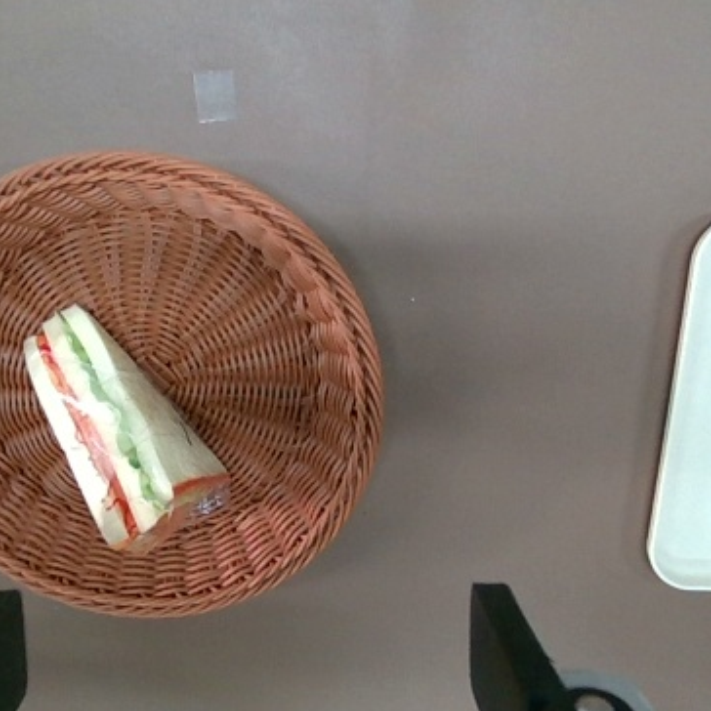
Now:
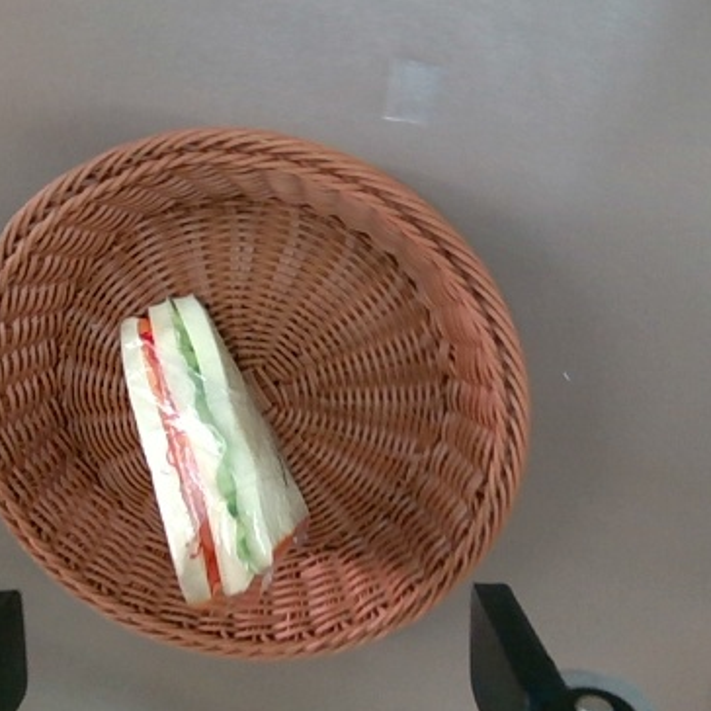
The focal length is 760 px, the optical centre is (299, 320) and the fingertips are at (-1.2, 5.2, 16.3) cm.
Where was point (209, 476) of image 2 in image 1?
[110, 441]
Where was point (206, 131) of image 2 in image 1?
[46, 163]
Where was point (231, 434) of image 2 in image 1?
[124, 404]
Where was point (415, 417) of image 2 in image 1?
[292, 365]
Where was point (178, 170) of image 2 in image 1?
[32, 200]
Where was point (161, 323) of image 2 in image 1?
[53, 333]
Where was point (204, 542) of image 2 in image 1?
[118, 496]
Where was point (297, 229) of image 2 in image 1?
[151, 229]
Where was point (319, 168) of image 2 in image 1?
[142, 170]
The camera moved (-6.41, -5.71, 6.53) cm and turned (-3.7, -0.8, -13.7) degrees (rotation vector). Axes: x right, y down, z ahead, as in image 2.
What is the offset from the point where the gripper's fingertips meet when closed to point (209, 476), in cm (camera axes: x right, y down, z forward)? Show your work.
Same point in image 1: (110, 441)
Lens distortion: small
With the camera's turn undone = (110, 441) rotated by (3.7, 0.8, 13.7) degrees = (105, 345)
Parallax in y = 345 - 476 = -131 px
Pixels from centre = 345 - 320 = 25 px
Depth = (focal length · move down - pixels from centre · move ahead) / parallax = (760 · (-5.71) - 25 · 6.53) / (-131) = (-4339.6 - 163.25) / (-131) = -4502.85 / (-131) = 34.4 cm
Right of the camera = (x - centre x) · depth / focal length = (209 - 299) · 34.4 / 760 = -4.1 cm
Down from the camera = (y - centre y) · depth / focal length = (476 - 320) · 34.4 / 760 = 7.1 cm
From the fingertips = (right, down, depth) - fingertips = (-4.1, 7.1, 34.4) - (-1.2, 5.2, 16.3) = (-2.9, 1.9, 18.1) cm
Between the fingers? no
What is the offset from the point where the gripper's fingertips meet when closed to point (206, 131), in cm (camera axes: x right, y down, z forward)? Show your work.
Same point in image 1: (46, 163)
Lens distortion: small
With the camera's turn undone = (46, 163) rotated by (3.7, 0.8, 13.7) degrees = (104, 57)
Parallax in x = 104 - 206 = -102 px
Pixels from centre = 104 - 299 = -195 px
Depth = (focal length · move right - pixels from centre · move ahead) / parallax = (760 · (-6.41) - (-195) · 6.53) / (-102) = (-4871.6 - (-1273.35)) / (-102) = -3598.25 / (-102) = 35.3 cm
Right of the camera = (x - centre x) · depth / focal length = (206 - 299) · 35.3 / 760 = -4.3 cm
Down from the camera = (y - centre y) · depth / focal length = (131 - 320) · 35.3 / 760 = -8.8 cm
From the fingertips = (right, down, depth) - fingertips = (-4.3, -8.8, 35.3) - (-1.2, 5.2, 16.3) = (-3.1, -14.0, 19.0) cm
Between the fingers? no
